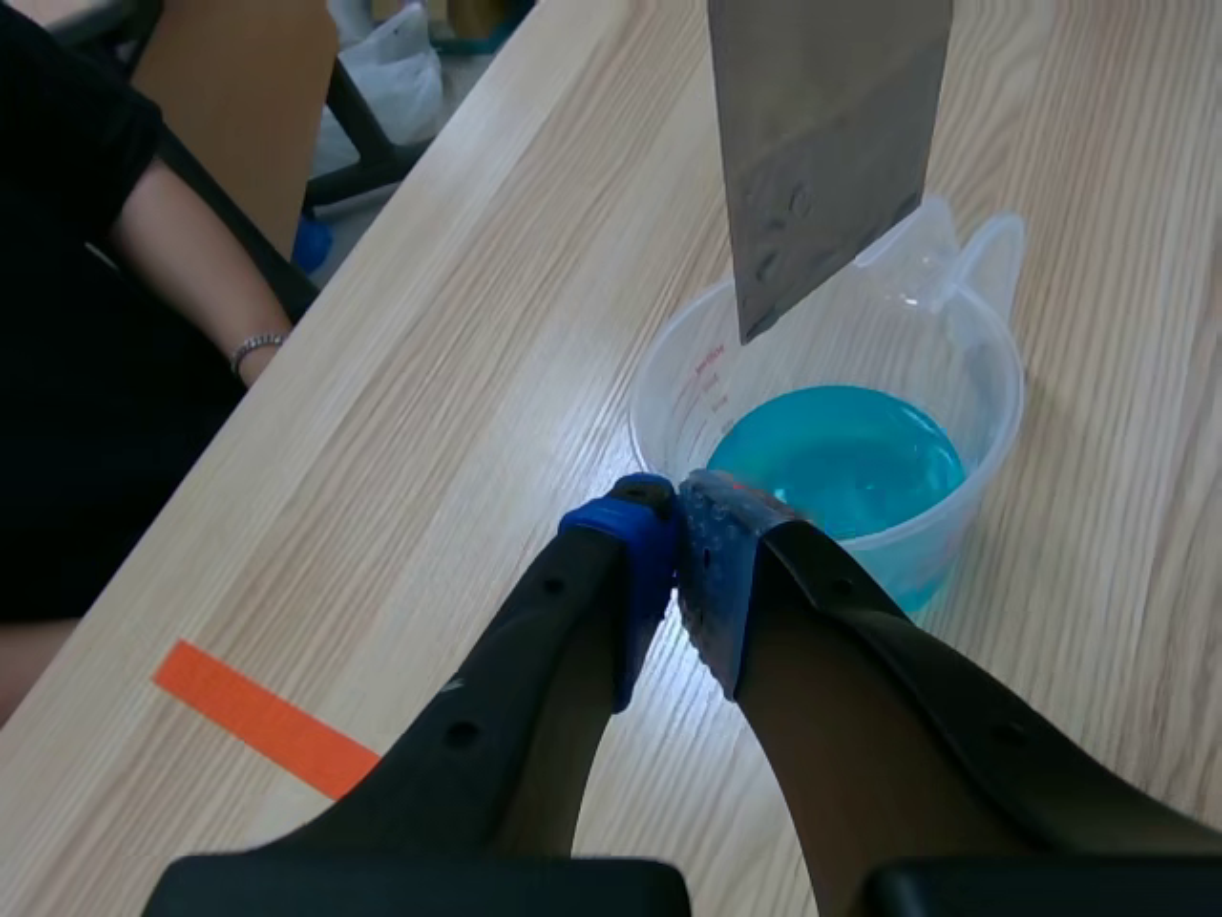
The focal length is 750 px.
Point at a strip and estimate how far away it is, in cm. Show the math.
Pixel: (319, 755)
Edge pixels: (250, 745), (278, 698)
Span in the image = sqrt((278 - 250)^2 + (745 - 698)^2) = 55 px
Actual span: about 2.0 cm
Depth = focal length * actual span / span in the image = 750 * 2.0 / 55 = 27.3 cm
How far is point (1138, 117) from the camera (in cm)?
30.8
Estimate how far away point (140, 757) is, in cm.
29.9
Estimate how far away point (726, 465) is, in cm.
25.0
